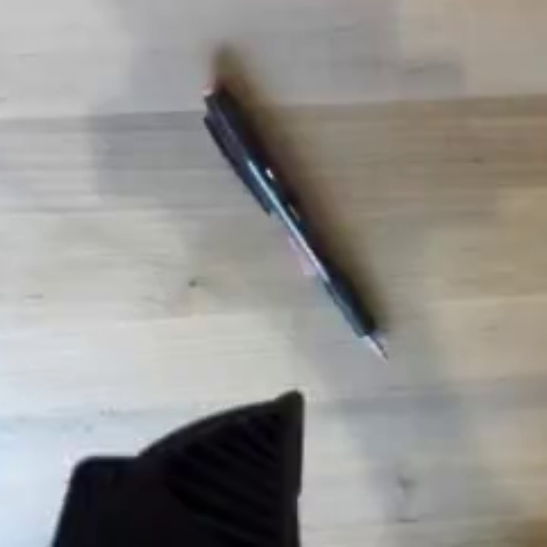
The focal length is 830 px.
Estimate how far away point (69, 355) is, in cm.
37.9
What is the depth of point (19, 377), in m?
0.38
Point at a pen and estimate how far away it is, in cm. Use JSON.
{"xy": [228, 121], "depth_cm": 32.7}
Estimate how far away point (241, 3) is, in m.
0.31
